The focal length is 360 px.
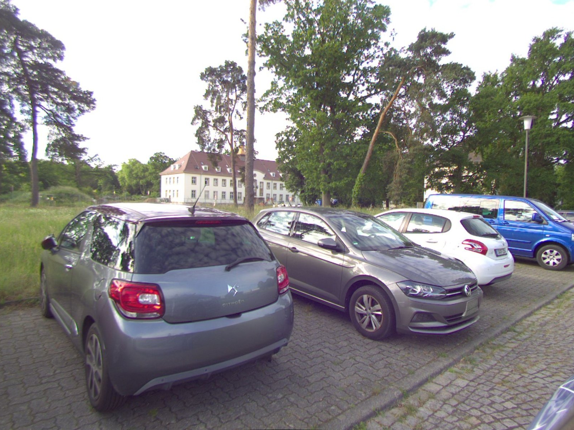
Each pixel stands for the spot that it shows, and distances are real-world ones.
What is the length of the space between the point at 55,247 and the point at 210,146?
50.1 metres

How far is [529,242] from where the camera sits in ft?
32.7

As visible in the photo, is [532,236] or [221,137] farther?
[221,137]

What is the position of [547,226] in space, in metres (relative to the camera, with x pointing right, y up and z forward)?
(7.06, -0.29, 9.67)

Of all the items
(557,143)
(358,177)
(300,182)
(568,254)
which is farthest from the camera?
(300,182)

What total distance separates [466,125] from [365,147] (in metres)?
17.7

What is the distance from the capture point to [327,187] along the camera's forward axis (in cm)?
4232

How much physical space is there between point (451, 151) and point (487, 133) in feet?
22.9

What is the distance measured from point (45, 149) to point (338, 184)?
108ft

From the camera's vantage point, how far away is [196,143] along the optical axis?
168 ft

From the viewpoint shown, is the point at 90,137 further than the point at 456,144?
No

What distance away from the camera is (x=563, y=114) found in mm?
46466

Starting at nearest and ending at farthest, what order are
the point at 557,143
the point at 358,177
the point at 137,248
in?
the point at 137,248
the point at 358,177
the point at 557,143

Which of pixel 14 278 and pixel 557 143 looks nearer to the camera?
pixel 14 278

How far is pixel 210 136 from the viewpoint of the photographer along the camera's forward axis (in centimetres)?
5280

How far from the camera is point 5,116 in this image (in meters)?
38.5

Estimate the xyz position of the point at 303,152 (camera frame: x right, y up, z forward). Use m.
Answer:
(2.03, 7.36, 43.76)

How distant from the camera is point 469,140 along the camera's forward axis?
165ft

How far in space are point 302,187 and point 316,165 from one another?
1047 inches

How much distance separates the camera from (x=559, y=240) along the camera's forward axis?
979cm

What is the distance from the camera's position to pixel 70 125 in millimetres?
40233

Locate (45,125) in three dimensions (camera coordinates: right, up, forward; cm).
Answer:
(-2725, 972, 3997)

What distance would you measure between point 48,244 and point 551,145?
57384 millimetres
